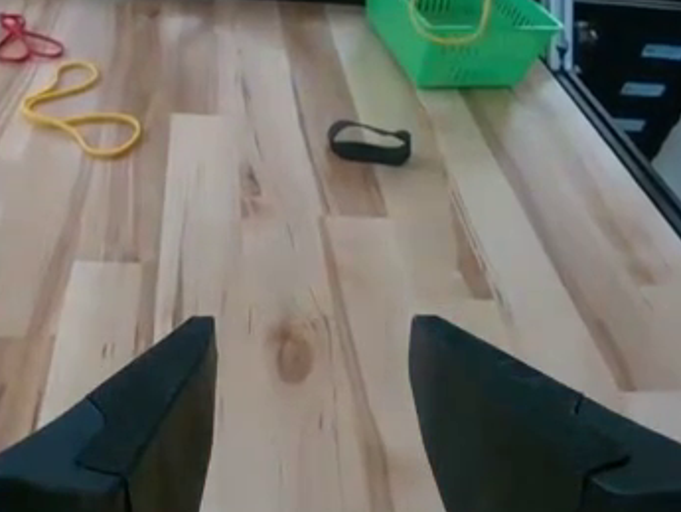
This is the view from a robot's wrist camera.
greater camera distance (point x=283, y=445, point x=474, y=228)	point x=474, y=228
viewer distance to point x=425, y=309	33.7 centimetres
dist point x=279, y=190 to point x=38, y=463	33.4 centimetres
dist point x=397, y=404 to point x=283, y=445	5.7 centimetres
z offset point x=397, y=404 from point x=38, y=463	23.6 centimetres
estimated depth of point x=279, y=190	38.5 centimetres
